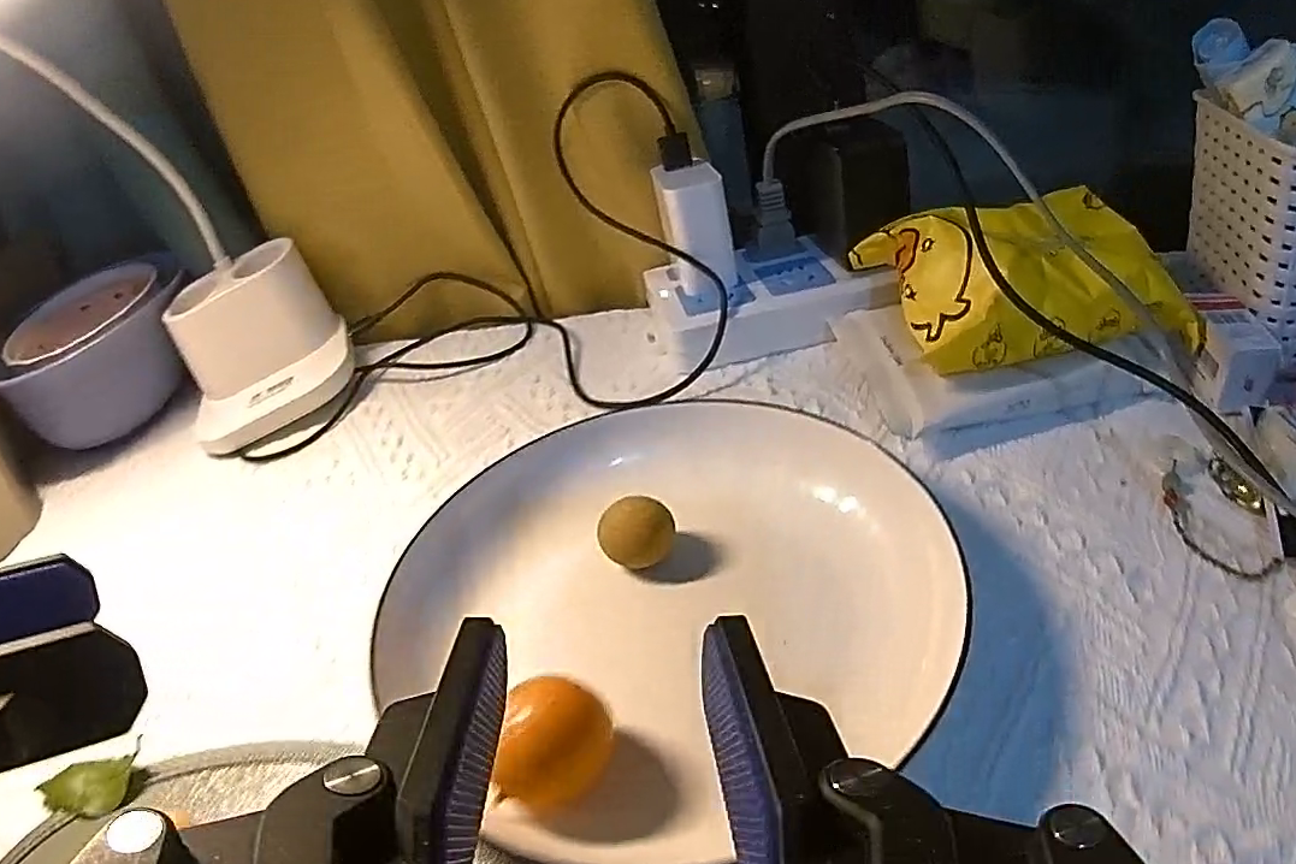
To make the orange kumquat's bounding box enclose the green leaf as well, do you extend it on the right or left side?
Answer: Left.
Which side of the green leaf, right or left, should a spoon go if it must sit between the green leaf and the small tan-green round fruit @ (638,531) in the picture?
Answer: Right.
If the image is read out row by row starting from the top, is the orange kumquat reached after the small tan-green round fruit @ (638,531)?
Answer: Yes.
